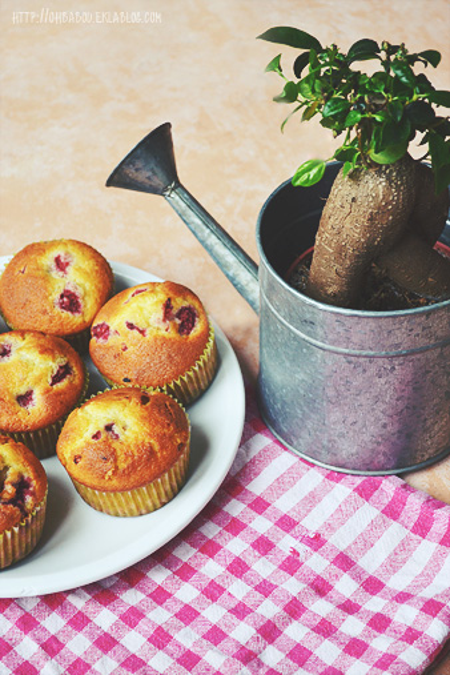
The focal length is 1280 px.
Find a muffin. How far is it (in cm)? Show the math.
Location: (127, 450)
Edge pixels: (68, 473), (188, 426)
Size in pixels = √((188 − 68)² + (473 − 426)²) = 129 px
Physical size ≈ 7.0 cm
Depth = focal length × physical size / size in pixels = 1280 × 7.0 / 129 = 69.5 cm
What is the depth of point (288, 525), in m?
0.727
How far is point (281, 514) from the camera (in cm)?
73.2
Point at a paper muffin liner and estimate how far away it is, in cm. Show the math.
Location: (139, 494)
Edge pixels: (89, 505), (185, 477)
Size in pixels = √((185 − 89)² + (505 − 477)²) = 100 px
Physical size ≈ 5.5 cm
Depth = focal length × physical size / size in pixels = 1280 × 5.5 / 100 = 70.4 cm
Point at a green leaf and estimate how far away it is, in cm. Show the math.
Location: (290, 37)
Edge pixels: (258, 35), (321, 45)
Size in pixels = √((321 − 258)² + (45 − 35)²) = 64 px
Physical size ≈ 3.1 cm
Depth = focal length × physical size / size in pixels = 1280 × 3.1 / 64 = 62.0 cm
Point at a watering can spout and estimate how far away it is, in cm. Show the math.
Location: (187, 207)
Edge pixels: (135, 148), (258, 308)
Size in pixels = √((258 − 135)² + (308 − 148)²) = 202 px
Physical size ≈ 12.2 cm
Depth = focal length × physical size / size in pixels = 1280 × 12.2 / 202 = 77.3 cm
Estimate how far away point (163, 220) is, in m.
0.943
